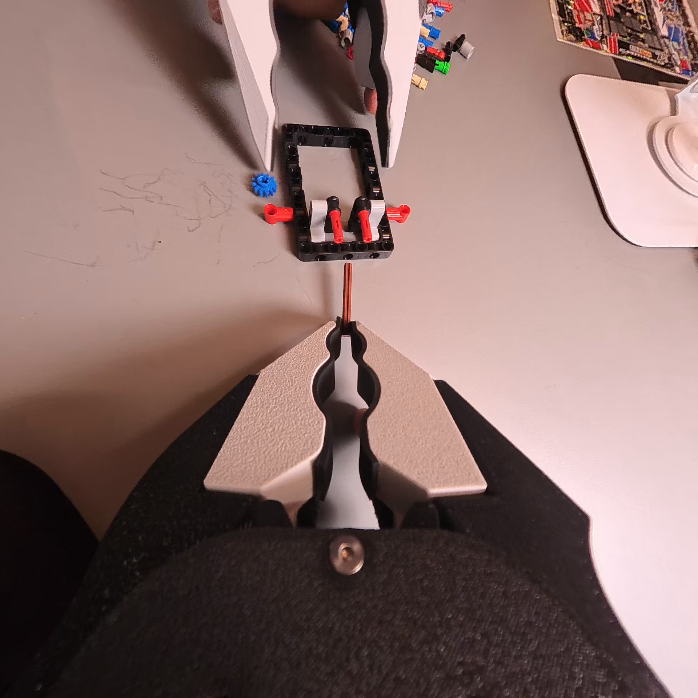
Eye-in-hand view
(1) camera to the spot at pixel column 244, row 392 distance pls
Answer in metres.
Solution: I'd estimate 0.089 metres.
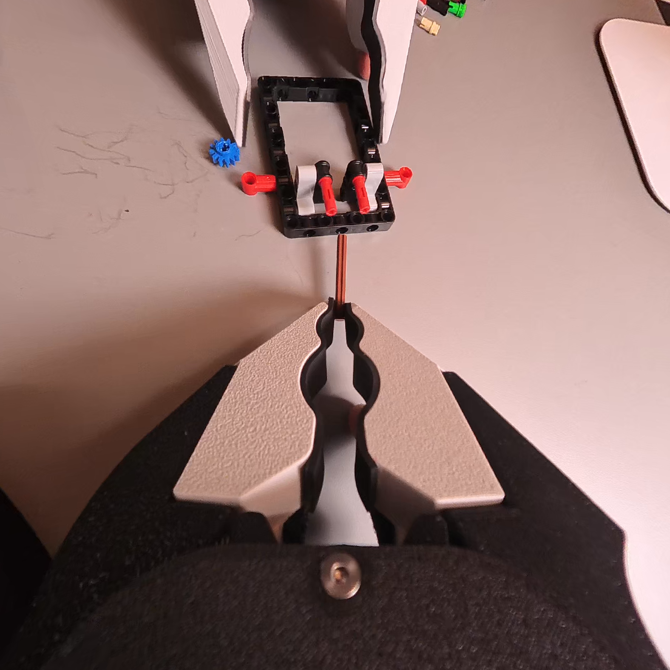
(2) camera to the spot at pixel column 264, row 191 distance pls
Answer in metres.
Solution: I'd estimate 0.168 metres.
